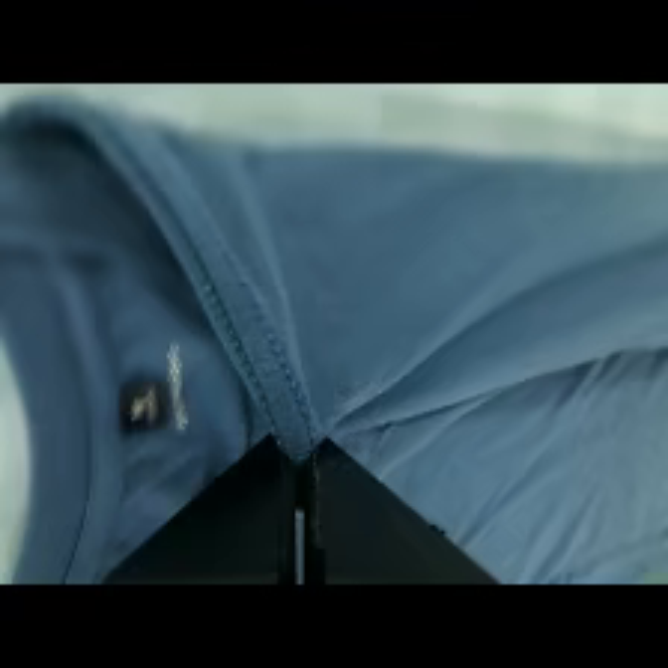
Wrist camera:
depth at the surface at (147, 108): 8 inches
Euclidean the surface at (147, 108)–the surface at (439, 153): 5 inches
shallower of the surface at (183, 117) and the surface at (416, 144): The surface at (183, 117)
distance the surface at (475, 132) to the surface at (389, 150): 2 inches
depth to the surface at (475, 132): 11 inches
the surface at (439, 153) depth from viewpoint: 11 inches
